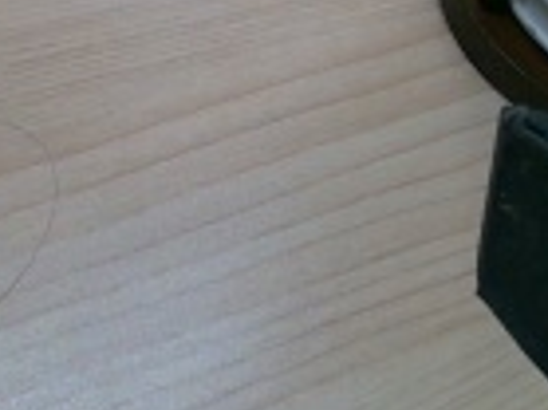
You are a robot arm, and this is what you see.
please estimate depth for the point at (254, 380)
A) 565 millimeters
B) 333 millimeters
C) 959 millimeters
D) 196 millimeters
D
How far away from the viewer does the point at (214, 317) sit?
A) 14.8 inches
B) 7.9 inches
B
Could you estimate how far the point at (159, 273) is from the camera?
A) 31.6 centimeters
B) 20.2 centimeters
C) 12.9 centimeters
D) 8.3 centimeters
B
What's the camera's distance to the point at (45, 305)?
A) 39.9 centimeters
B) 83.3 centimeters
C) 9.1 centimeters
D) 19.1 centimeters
D
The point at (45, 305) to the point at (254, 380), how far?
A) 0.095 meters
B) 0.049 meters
B
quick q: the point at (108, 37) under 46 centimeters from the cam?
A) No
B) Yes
B
